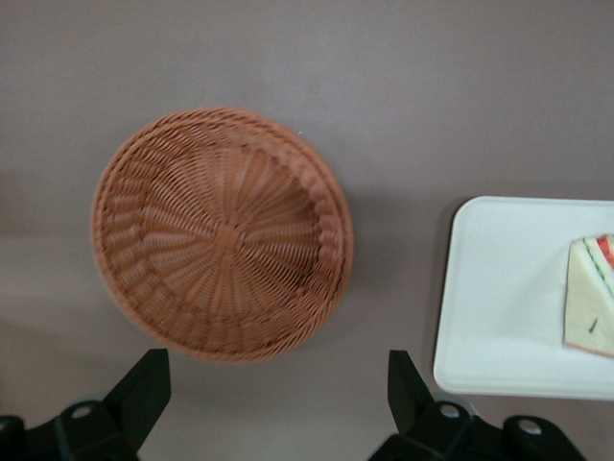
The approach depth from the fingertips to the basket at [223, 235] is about 12 inches.
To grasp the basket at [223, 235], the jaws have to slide left.
